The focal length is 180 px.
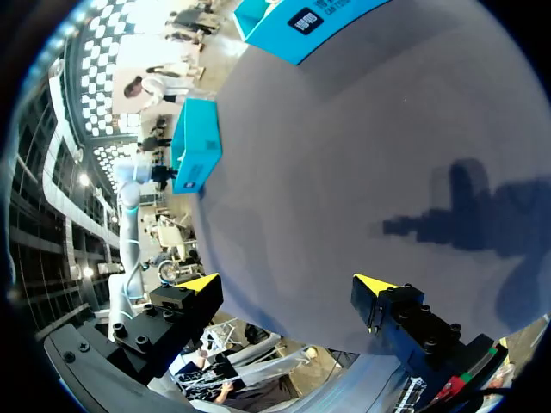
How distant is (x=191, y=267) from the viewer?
11.170ft

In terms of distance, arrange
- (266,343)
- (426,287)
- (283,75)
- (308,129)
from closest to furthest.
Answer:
(426,287) → (308,129) → (283,75) → (266,343)

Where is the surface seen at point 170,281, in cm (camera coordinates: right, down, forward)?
(-223.6, 134.7, 276.3)

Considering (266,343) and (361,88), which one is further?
(266,343)

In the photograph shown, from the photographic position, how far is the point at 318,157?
0.32 metres

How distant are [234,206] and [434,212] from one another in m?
0.53

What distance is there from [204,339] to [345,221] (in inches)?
164.77

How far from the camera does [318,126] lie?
0.31 metres

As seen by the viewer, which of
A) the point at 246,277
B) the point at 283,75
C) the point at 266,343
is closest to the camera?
the point at 283,75

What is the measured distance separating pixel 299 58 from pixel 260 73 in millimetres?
171

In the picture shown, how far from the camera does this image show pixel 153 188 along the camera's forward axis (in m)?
5.82

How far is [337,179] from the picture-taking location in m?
0.29

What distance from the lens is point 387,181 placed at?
0.759 ft

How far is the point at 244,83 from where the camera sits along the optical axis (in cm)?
47.6

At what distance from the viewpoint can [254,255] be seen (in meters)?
0.51

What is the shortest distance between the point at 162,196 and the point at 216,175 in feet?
24.16

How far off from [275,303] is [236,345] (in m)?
3.72

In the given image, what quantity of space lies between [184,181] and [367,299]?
807 millimetres

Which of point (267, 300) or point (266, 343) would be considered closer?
point (267, 300)

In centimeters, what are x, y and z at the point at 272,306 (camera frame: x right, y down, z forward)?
(-4.4, 27.8, 47.7)

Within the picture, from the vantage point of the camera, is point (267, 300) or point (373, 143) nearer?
point (373, 143)

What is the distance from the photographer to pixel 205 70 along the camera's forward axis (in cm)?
316.8

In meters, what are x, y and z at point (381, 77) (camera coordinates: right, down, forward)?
(0.151, -0.215, 0.201)
